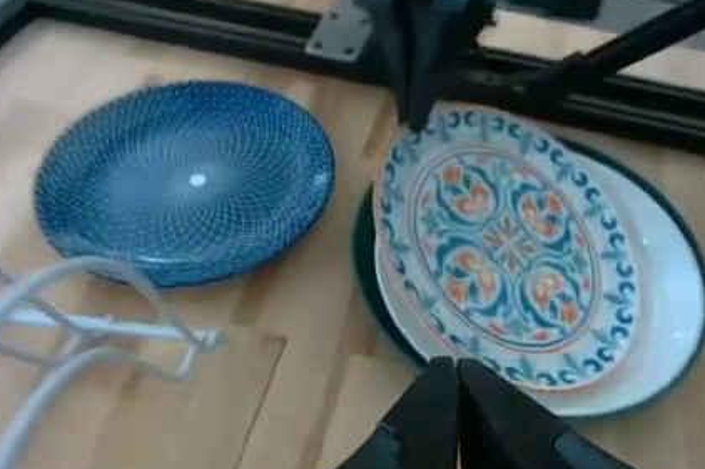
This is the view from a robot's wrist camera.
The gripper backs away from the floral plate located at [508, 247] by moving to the left.
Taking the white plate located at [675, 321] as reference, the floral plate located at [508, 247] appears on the left side in the photo.
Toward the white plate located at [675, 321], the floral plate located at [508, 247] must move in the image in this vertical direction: down.
